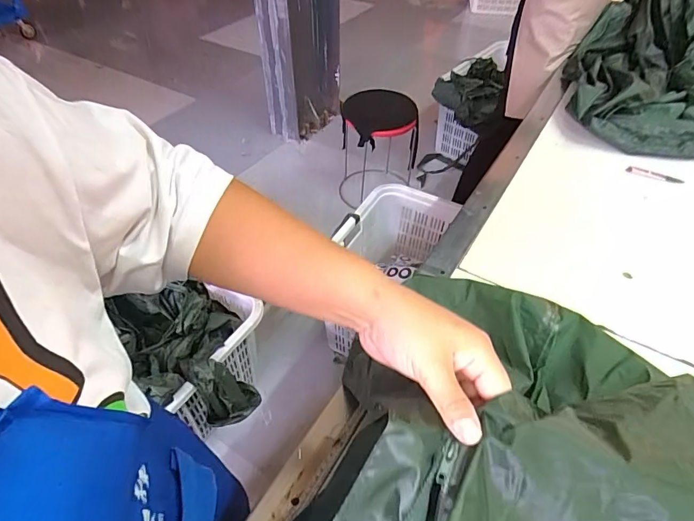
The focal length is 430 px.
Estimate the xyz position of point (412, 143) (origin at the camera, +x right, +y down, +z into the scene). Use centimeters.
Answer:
(32.1, -57.2, 211.5)

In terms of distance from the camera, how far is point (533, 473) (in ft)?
0.86

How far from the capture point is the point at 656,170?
945mm

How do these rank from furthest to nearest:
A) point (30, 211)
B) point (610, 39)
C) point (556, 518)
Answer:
1. point (610, 39)
2. point (556, 518)
3. point (30, 211)

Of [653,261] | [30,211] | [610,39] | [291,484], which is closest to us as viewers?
[30,211]

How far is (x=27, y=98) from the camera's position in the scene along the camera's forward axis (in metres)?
0.22

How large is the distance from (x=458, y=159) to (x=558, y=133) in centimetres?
149.6

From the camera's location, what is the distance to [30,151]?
0.21 meters

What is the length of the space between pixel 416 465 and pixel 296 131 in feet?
7.70

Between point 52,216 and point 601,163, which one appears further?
point 601,163

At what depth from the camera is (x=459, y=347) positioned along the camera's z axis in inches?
11.23

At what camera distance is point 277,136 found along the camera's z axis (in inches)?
97.71

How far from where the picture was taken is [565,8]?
141.9 centimetres

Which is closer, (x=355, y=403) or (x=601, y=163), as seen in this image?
(x=355, y=403)

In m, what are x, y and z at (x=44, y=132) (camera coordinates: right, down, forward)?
(-0.159, -0.067, 0.223)

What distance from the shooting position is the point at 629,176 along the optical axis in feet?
3.13

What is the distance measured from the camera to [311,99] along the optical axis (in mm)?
2522

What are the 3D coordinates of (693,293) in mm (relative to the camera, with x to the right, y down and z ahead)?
(721, 70, 898)

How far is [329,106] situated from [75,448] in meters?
2.64

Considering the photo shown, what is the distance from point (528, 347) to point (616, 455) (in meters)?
0.31

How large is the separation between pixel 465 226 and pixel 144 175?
61.1 cm

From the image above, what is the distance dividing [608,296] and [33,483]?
3.474ft

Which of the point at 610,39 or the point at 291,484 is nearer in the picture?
the point at 291,484
